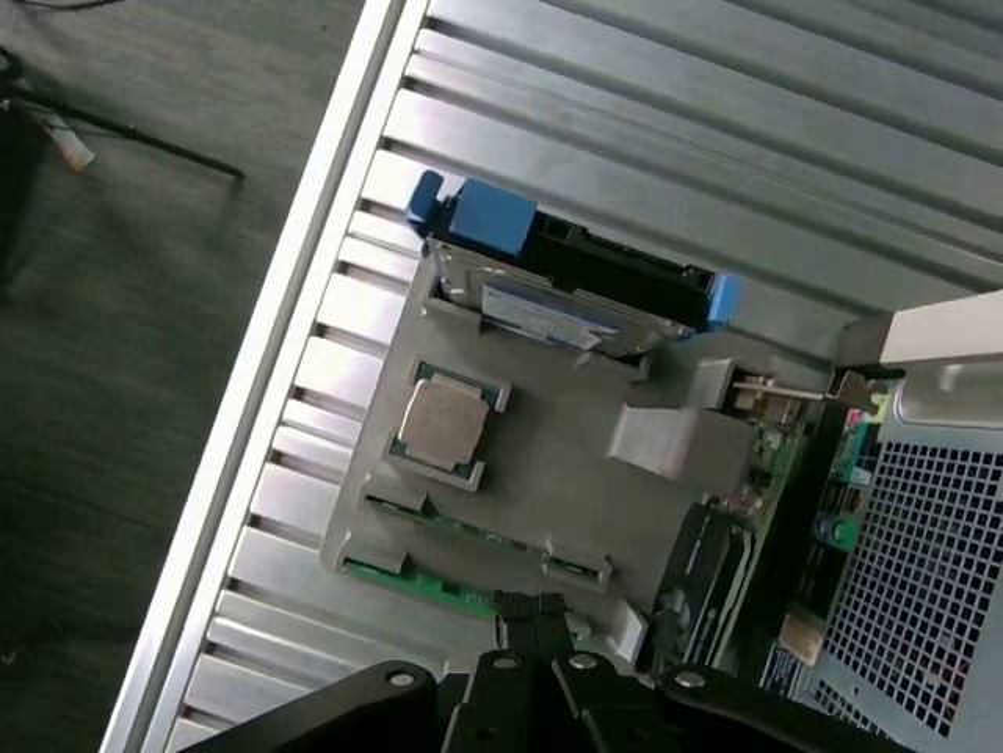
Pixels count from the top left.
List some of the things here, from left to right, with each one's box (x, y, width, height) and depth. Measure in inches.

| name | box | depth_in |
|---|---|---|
| green RAM stick | [343, 558, 151, 60] | 13.4 |
| green RAM stick | [367, 494, 233, 86] | 13.4 |

